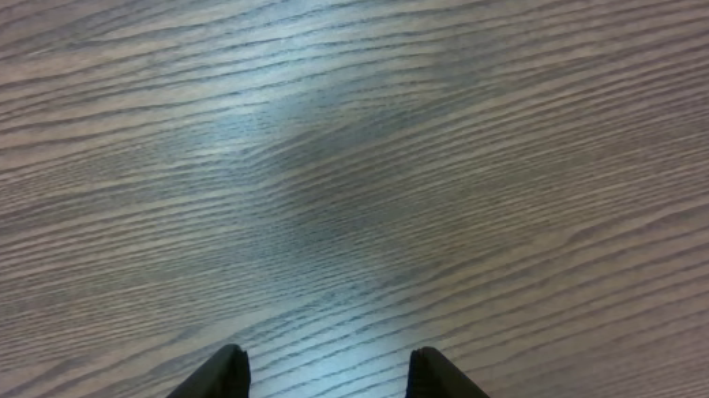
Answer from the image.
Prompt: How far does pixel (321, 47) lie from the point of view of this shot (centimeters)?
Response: about 22.8 cm

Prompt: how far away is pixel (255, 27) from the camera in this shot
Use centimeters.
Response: about 22.3 cm

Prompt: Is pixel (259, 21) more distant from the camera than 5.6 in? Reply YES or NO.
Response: YES

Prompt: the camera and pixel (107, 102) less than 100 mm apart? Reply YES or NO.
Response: NO

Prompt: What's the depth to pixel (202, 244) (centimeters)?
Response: about 24.1 cm

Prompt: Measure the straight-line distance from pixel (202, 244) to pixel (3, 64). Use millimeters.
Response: about 135 mm

